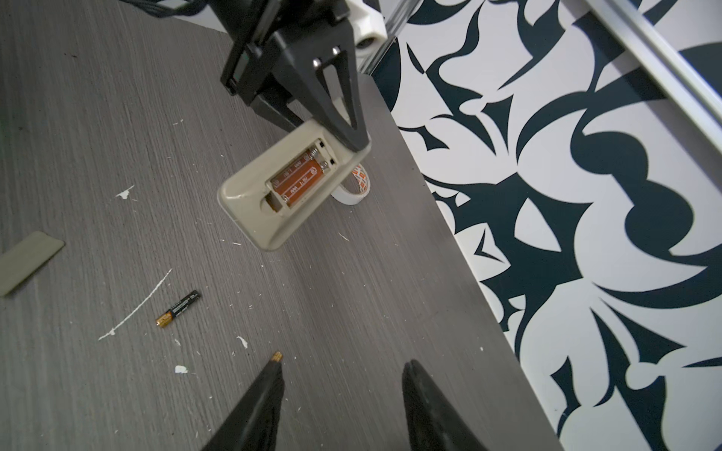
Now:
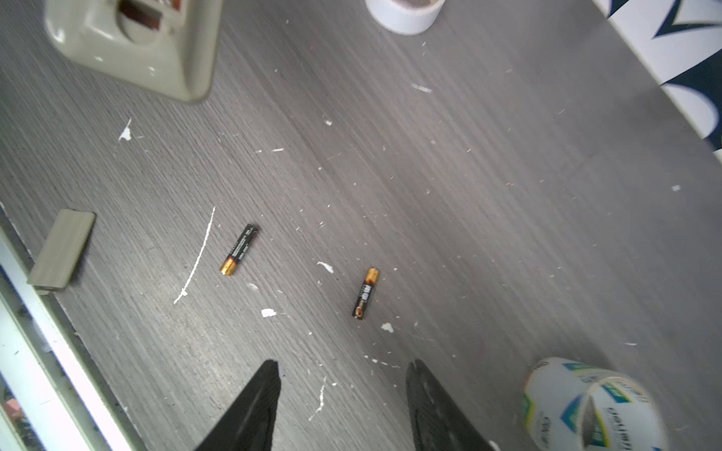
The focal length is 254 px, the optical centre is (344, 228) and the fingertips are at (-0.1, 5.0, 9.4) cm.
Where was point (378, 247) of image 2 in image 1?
[287, 336]
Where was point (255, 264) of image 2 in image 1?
[186, 323]
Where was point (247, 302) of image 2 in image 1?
[166, 355]
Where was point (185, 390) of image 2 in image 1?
[67, 430]
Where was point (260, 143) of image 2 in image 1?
[225, 235]
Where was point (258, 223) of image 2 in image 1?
[201, 292]
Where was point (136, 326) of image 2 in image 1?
[49, 352]
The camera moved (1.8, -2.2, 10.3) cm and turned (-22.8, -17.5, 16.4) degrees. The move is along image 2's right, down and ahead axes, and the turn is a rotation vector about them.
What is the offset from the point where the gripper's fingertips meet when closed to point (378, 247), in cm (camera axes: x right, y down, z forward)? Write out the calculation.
In image 1: (287, 336)
Lens distortion: small, but non-square pixels can throw off triangulation
Estimated depth: about 24.2 cm
Right of the camera = (x - centre x) * depth / focal length = (378 - 344) * 24.2 / 254 = 3.2 cm
Down from the camera = (y - centre y) * depth / focal length = (247 - 228) * 24.2 / 254 = 1.8 cm
From the fingertips = (right, down, depth) - fingertips = (3.2, 1.8, 24.2) - (-0.1, 5.0, 9.4) = (3.3, -3.2, 14.8) cm
Is that point where the fingertips would close? no
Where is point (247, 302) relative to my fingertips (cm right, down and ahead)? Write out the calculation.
In image 1: (166, 355)
Lens distortion: small, but non-square pixels can throw off triangulation
Estimated depth: about 21.4 cm
Right of the camera: about -8.2 cm
Down from the camera: about 5.9 cm
From the fingertips = (right, down, depth) - fingertips = (-8.2, 5.9, 21.4) - (-0.1, 5.0, 9.4) = (-8.1, 0.9, 12.0) cm
Is that point where the fingertips would close? no
